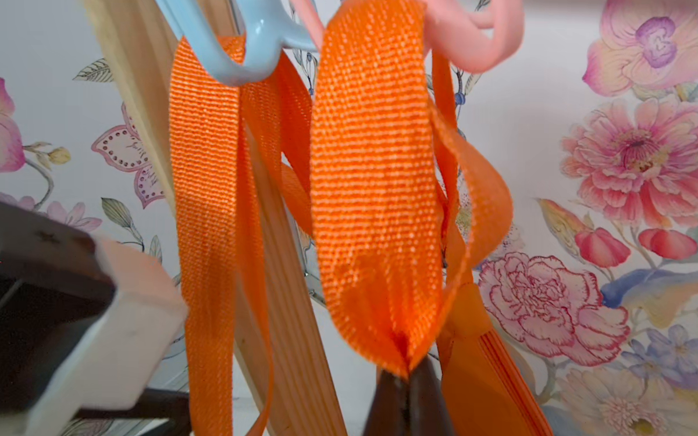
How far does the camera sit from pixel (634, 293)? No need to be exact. 13 inches
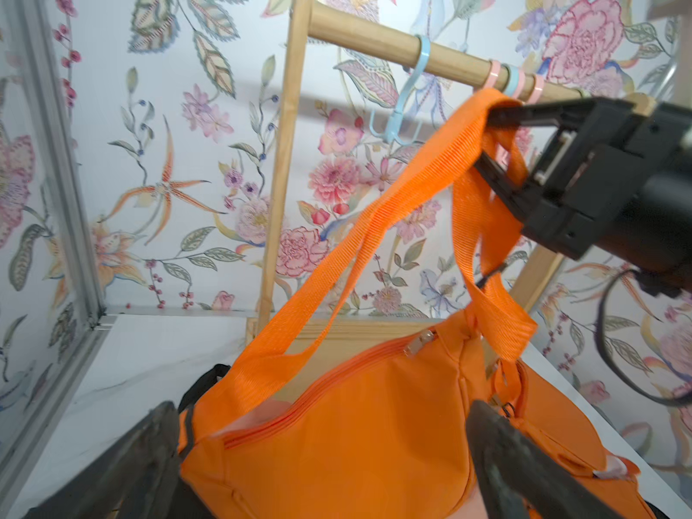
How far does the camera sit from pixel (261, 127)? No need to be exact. 21 inches
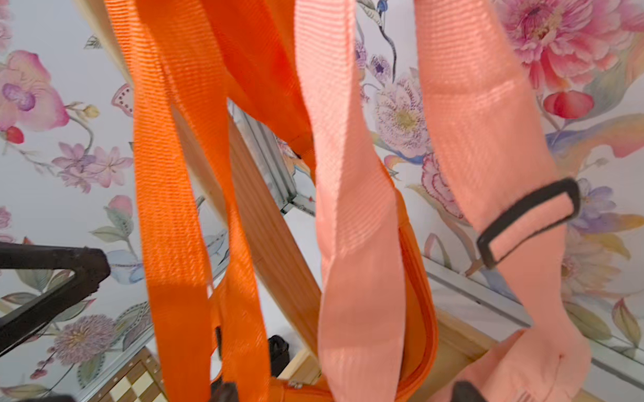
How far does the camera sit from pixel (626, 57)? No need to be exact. 10 inches
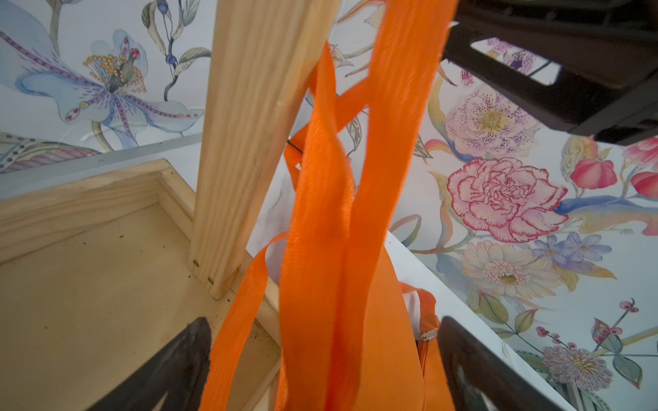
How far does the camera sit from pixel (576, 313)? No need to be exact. 15 inches
